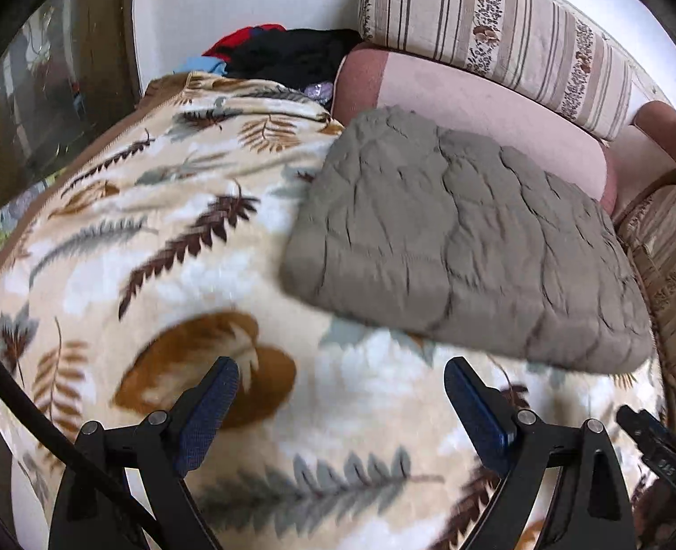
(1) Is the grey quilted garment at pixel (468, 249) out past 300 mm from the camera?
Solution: no
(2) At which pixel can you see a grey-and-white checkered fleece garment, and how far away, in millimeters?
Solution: I don't see any grey-and-white checkered fleece garment in this image.
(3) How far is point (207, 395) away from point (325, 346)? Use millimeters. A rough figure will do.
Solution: roughly 163 mm
